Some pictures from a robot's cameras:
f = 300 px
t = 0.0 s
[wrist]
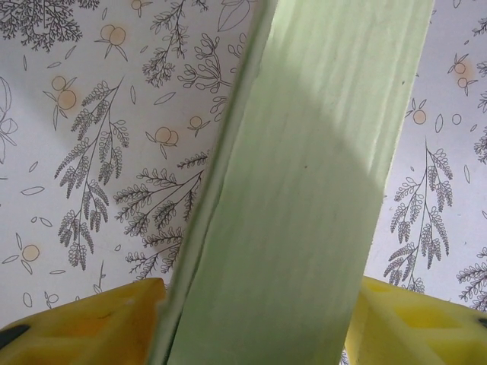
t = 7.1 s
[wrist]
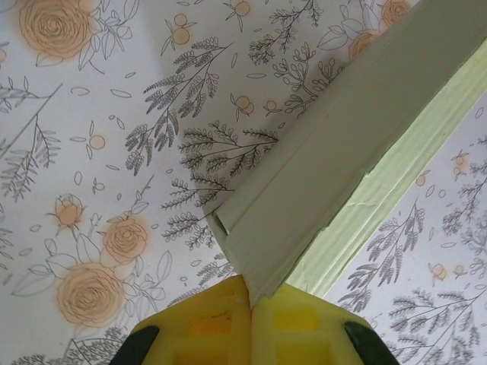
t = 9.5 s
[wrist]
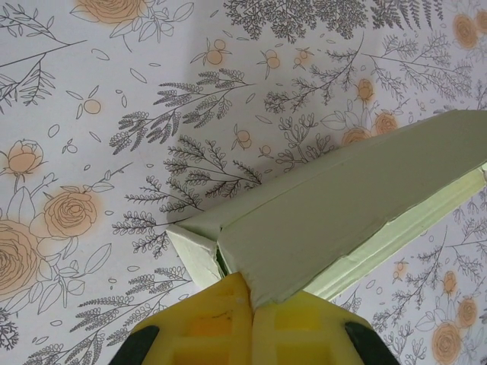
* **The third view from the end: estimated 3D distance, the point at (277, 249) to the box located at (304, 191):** 1.4 cm.
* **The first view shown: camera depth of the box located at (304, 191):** 6.3 cm.
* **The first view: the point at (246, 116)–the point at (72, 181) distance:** 14.7 cm.
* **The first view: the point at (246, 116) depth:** 6.1 cm.
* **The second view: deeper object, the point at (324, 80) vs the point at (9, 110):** The point at (324, 80).
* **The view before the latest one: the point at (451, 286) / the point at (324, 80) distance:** 19.5 cm.
